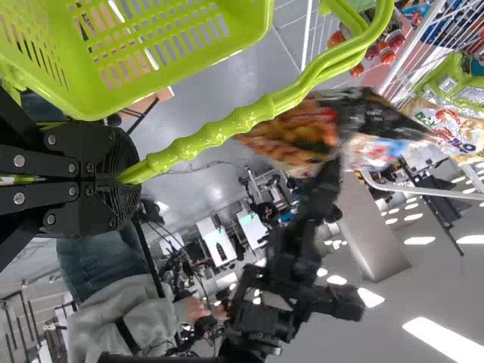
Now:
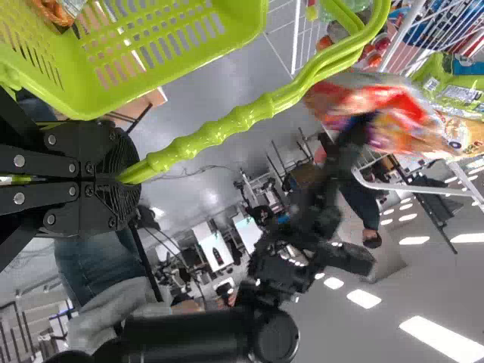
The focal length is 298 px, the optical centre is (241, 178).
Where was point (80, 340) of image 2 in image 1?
[81, 335]
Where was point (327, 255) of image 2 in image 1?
moved
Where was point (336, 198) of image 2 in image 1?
moved
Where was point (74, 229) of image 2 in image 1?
on the gripper
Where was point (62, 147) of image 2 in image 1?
on the gripper
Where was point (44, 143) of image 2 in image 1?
on the gripper
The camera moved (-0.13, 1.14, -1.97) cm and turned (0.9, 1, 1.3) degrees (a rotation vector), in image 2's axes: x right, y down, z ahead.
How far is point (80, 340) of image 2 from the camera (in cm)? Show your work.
In image 1: (81, 335)
Lens distortion: small
Corrected for the turn = (81, 335) rotated by (-0.9, -1, -1.3) degrees = (77, 346)
Disparity in y = 346 - 340 = 6 px, too small to triangulate
Depth by eye ≈ 89.6 cm
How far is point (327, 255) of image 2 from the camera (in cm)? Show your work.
In image 1: it moved, so can't triangulate
Depth by eye ≈ 40.8 cm
